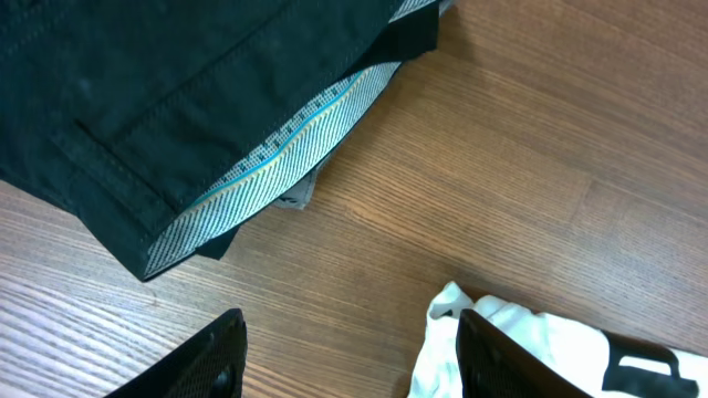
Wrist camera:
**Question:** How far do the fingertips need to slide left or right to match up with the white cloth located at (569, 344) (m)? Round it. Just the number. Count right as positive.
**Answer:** +0.16

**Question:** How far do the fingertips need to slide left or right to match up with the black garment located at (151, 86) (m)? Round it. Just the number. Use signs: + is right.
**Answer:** -0.08

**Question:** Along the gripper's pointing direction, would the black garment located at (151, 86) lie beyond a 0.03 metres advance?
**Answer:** yes

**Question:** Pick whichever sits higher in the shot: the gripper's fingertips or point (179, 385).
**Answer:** the gripper's fingertips

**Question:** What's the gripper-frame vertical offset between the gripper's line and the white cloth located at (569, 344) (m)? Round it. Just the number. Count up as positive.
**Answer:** -0.14

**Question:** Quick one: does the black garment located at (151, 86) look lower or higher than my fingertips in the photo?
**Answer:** higher

